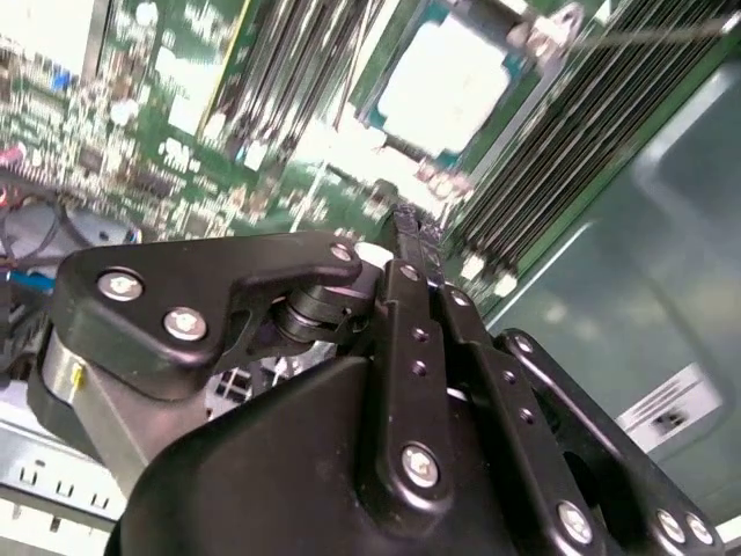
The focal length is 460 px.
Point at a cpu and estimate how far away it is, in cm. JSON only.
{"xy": [446, 87], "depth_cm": 18.8}
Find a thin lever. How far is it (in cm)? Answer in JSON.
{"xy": [661, 33], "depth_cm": 17.7}
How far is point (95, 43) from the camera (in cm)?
19.2
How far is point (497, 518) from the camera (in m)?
0.069
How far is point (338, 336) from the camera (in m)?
0.118
